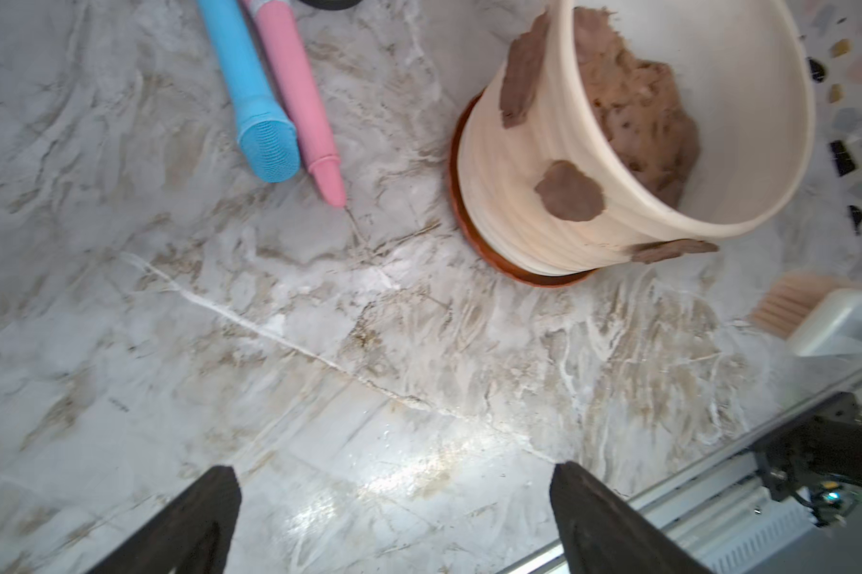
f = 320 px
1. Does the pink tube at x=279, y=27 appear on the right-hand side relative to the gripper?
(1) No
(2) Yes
1
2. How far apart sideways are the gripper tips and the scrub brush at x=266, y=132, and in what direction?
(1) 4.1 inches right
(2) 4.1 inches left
2
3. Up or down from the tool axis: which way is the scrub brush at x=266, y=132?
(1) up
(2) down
1
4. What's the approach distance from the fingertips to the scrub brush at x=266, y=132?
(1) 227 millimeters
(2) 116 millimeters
1
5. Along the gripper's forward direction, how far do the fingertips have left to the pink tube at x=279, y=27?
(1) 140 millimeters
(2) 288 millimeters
2
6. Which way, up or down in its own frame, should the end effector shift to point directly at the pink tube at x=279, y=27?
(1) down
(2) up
2
